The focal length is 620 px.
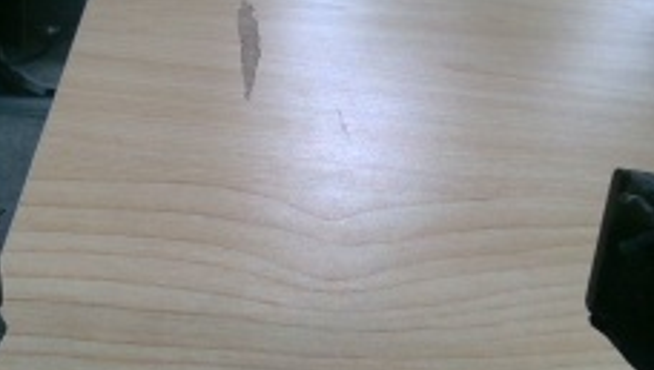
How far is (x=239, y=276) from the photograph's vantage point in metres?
0.180

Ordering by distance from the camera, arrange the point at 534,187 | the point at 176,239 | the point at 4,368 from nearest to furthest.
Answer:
the point at 4,368, the point at 176,239, the point at 534,187

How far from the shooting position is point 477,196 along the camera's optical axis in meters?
0.236

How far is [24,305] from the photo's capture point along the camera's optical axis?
15.5 centimetres

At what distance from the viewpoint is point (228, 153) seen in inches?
8.74

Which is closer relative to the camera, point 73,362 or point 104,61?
point 73,362

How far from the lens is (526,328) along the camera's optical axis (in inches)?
7.55

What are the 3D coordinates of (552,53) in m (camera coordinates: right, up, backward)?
(0.115, 0.069, -0.346)

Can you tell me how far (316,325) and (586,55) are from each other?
24.8 centimetres

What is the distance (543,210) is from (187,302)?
136 mm

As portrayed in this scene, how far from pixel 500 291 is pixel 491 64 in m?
0.153

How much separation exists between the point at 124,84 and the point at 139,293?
107mm

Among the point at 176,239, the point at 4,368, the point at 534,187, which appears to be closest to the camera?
the point at 4,368

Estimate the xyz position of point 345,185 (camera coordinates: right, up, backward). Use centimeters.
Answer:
(0.6, 0.0, -22.4)

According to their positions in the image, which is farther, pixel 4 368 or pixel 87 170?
pixel 87 170

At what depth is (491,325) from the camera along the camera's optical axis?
7.45 inches

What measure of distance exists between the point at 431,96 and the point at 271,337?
0.156 meters

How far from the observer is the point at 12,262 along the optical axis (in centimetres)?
16.4

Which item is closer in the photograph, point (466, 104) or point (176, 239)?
point (176, 239)

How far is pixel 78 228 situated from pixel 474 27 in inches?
9.84

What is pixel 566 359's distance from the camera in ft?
0.611

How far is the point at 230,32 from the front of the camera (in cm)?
29.0

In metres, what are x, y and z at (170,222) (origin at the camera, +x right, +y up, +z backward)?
(-0.049, -0.012, -0.190)
